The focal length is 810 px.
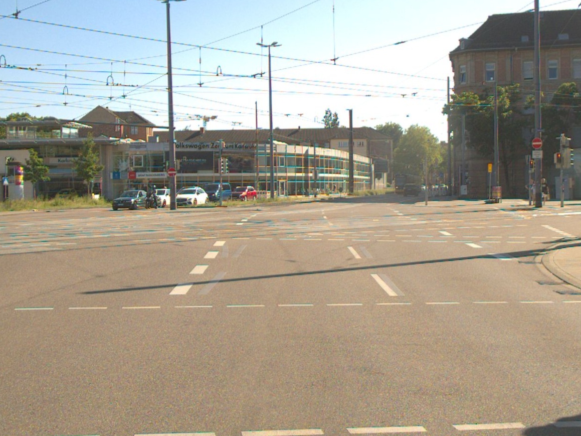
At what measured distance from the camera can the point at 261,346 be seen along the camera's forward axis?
8.03m

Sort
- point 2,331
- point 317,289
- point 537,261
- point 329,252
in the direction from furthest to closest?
point 329,252 → point 537,261 → point 317,289 → point 2,331

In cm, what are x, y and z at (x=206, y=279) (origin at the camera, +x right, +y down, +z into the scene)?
(-145, 102, 1410)

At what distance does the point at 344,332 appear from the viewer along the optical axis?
29.4 ft

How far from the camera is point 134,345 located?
8.11 m

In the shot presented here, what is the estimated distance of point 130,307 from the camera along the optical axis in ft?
35.3

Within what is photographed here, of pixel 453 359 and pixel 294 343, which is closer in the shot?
pixel 453 359

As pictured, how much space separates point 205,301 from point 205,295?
69 cm

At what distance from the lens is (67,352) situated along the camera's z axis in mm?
7768

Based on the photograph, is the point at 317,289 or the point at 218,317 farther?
the point at 317,289

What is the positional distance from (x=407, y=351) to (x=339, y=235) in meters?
16.8

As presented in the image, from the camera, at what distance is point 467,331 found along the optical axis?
906cm

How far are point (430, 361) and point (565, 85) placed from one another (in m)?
77.0

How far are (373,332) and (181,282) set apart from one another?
557 centimetres

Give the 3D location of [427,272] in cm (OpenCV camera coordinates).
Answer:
(261, 98, 1543)

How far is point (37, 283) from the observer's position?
13509 millimetres

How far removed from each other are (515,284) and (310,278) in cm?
352

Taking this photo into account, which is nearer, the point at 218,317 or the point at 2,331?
the point at 2,331

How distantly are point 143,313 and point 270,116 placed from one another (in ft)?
220

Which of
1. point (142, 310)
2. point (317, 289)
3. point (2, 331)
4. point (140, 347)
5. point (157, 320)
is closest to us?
point (140, 347)

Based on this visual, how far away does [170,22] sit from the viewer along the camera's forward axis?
54664 millimetres

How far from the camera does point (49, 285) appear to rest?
13.2 meters

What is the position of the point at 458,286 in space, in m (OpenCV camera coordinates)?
(2.76, 1.07, 13.35)
